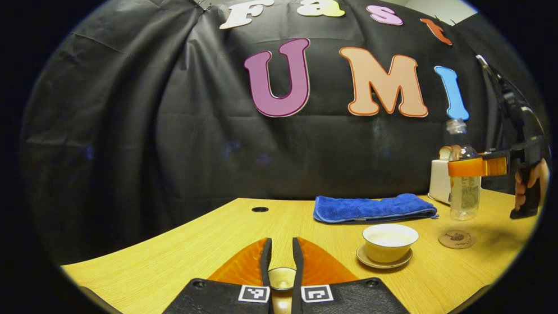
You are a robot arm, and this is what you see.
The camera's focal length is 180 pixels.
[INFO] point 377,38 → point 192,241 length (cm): 101
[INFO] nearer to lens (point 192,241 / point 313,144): point 192,241
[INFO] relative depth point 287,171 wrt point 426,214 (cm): 33
